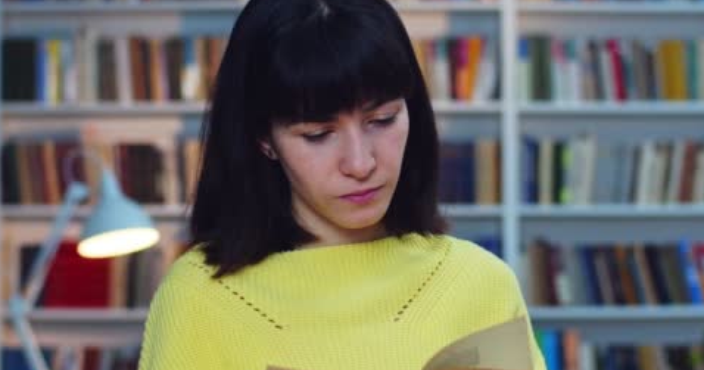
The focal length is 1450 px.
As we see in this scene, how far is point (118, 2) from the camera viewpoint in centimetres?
484

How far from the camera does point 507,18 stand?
15.8ft

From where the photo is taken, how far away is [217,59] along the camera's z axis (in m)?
4.78

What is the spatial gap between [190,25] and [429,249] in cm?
359

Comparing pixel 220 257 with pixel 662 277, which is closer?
pixel 220 257

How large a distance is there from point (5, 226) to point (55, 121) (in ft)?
1.30

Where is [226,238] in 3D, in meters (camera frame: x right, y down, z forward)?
(-0.12, 0.05, 1.44)

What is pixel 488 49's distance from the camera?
16.0 ft

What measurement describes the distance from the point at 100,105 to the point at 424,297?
138 inches

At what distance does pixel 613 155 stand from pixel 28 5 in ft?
6.63

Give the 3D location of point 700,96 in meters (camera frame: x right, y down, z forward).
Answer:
(1.17, -0.30, 4.90)

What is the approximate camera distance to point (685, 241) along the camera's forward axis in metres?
5.03

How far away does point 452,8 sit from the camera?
4.86 metres

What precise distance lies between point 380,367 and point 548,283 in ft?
11.7

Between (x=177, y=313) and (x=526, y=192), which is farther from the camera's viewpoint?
(x=526, y=192)

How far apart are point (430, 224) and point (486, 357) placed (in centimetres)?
30

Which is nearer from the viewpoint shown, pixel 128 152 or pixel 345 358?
pixel 345 358

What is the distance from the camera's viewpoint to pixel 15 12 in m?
4.89

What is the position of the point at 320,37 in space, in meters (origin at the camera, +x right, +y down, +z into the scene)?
(-0.03, -0.14, 1.33)

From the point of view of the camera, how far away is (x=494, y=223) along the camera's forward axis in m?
4.97

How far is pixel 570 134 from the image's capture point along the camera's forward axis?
16.7 ft
